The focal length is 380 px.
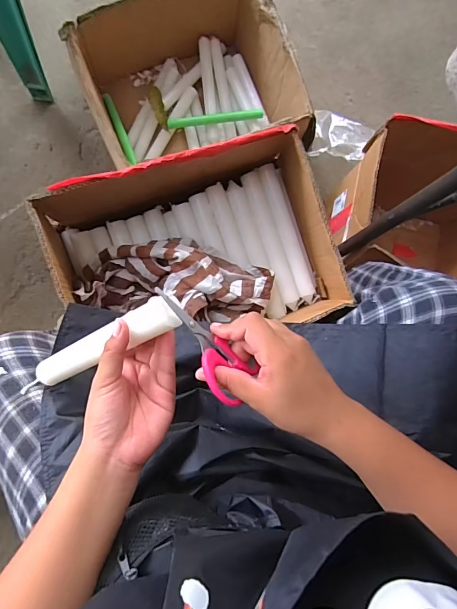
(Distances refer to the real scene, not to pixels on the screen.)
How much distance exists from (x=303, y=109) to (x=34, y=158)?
67.8 centimetres

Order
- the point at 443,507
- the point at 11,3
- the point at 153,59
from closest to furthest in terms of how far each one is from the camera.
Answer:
the point at 443,507
the point at 11,3
the point at 153,59

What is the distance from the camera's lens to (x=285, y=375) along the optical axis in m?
0.30

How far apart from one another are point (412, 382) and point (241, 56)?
97.1 cm

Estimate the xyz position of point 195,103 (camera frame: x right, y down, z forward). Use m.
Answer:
(-0.086, -0.529, 1.011)

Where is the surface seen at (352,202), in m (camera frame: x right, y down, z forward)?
(0.275, -0.226, 0.856)

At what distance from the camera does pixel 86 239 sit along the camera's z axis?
58.3 centimetres

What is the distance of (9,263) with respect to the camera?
0.96 meters

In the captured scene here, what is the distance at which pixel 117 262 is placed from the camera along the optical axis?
567 millimetres

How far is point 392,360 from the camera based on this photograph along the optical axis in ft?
1.37

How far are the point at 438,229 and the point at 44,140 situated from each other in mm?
1069

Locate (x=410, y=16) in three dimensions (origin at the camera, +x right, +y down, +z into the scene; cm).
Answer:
(55.2, -87.4, 116.7)

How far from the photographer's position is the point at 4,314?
3.125 ft

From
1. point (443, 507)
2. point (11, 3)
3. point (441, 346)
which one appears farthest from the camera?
point (11, 3)

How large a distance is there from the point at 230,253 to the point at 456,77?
348 millimetres

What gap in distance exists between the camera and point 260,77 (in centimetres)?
100.1

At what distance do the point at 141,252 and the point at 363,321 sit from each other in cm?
31.3

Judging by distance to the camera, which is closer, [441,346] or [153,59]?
[441,346]

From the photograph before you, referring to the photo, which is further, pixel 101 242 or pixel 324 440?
pixel 101 242

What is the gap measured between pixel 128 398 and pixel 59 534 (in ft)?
0.37

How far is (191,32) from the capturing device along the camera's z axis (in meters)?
0.96

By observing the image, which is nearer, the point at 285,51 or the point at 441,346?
the point at 441,346

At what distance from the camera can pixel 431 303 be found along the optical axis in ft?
1.38
